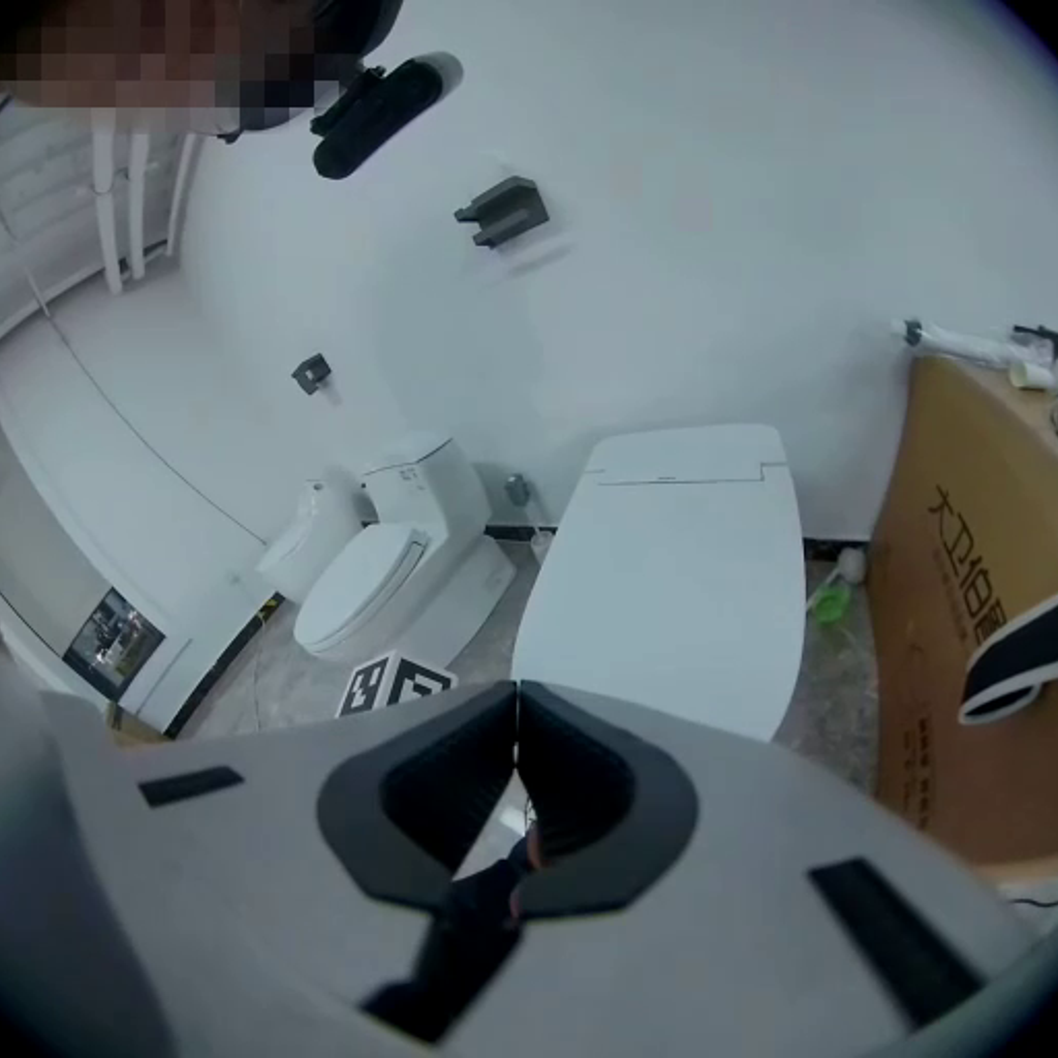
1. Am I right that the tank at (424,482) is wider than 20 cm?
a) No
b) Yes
b) Yes
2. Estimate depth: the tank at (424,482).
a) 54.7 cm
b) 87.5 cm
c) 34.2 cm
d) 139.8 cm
b) 87.5 cm
